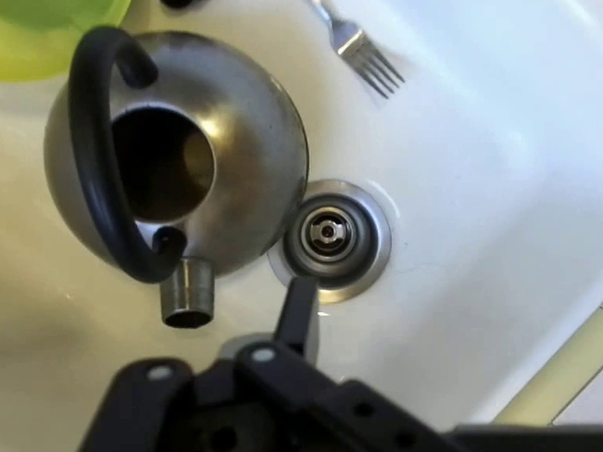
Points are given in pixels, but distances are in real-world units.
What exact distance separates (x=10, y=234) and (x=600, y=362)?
1.548ft

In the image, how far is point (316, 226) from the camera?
1.622 ft

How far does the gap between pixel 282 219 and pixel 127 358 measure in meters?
0.219

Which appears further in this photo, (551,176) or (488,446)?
(551,176)

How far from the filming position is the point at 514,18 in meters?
0.444

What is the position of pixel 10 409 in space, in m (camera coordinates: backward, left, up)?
(-0.421, 0.200, -0.128)

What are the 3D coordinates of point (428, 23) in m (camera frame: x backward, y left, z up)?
(-0.470, -0.105, 0.167)

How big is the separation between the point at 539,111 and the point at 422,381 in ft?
0.857

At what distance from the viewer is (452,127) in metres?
0.486

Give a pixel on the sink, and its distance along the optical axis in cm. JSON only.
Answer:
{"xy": [524, 112], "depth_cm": 47.3}

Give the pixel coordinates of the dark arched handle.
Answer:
[94,150]

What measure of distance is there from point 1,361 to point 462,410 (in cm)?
38.4

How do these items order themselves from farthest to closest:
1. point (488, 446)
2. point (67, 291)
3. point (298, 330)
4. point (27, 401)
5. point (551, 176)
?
point (67, 291) → point (551, 176) → point (27, 401) → point (298, 330) → point (488, 446)

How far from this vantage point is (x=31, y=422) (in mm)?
425

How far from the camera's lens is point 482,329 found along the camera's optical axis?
1.678ft

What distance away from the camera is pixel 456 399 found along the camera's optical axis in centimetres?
52.2

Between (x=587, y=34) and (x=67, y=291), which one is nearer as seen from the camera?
(x=587, y=34)

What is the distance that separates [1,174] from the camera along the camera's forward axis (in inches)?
20.01

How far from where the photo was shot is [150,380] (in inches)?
4.20

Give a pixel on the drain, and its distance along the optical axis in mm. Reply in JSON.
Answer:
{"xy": [329, 233], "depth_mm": 496}
